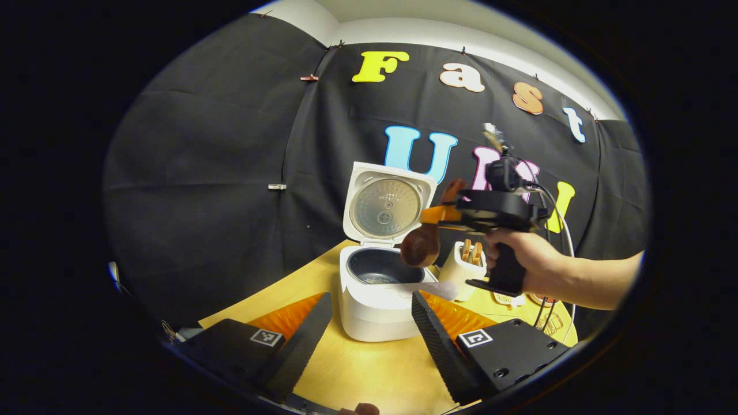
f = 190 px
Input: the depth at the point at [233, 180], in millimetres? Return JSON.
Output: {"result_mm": 626}
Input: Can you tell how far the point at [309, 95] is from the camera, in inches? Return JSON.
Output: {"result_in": 31.9}
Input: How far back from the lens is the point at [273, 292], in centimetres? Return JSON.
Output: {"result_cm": 42.7}
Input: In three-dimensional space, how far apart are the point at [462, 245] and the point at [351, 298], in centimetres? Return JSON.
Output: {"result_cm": 50.8}
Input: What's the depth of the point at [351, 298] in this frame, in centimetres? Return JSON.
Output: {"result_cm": 30.0}
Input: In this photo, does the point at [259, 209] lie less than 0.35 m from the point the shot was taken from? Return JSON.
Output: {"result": false}
